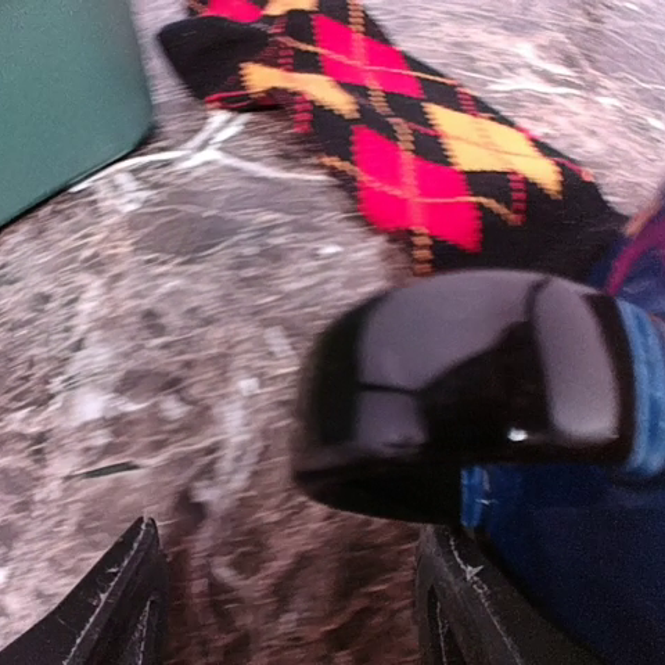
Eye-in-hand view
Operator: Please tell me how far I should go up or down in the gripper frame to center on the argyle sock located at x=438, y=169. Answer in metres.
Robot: up: 0.074
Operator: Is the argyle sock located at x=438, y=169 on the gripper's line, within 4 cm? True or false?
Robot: false
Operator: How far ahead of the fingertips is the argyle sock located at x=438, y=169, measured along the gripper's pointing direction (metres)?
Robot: 0.082
